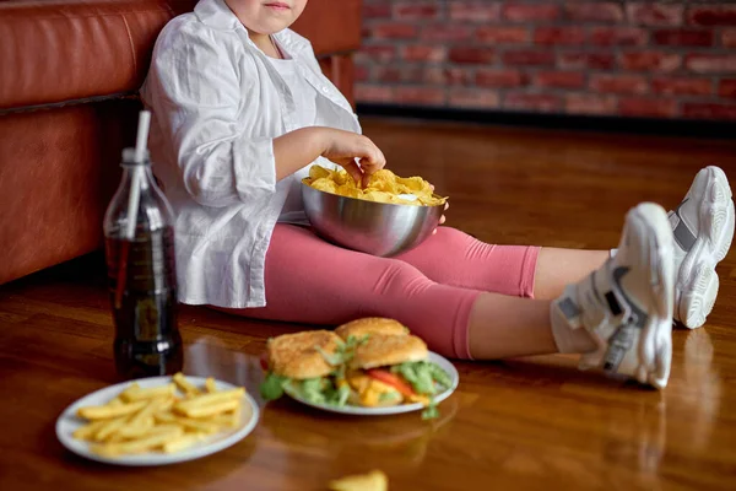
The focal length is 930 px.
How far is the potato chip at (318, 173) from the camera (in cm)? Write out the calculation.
Edge pixels: (308, 172), (330, 172)
Real size ≈ 3.6 cm
Apparent size = 330 - 308 = 22 px
Distance from the camera = focal length · real size / apparent size = 930 · 3.6 / 22 = 152.2 cm
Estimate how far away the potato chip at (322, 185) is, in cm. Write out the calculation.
Edge pixels: (309, 182), (336, 189)
Real size ≈ 4.4 cm
Apparent size = √((336 - 309)² + (189 - 182)²) = 28 px
Distance from the camera = focal length · real size / apparent size = 930 · 4.4 / 28 = 146.1 cm
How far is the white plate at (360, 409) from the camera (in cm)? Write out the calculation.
Edge pixels: (297, 402), (454, 365)
Real size ≈ 19.6 cm
Apparent size = √((454 - 297)² + (402 - 365)²) = 161 px
Distance from the camera = focal length · real size / apparent size = 930 · 19.6 / 161 = 113.2 cm
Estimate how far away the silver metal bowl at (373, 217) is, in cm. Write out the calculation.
Edge pixels: (302, 200), (439, 221)
Real size ≈ 21.4 cm
Apparent size = √((439 - 302)² + (221 - 200)²) = 139 px
Distance from the camera = focal length · real size / apparent size = 930 · 21.4 / 139 = 143.2 cm
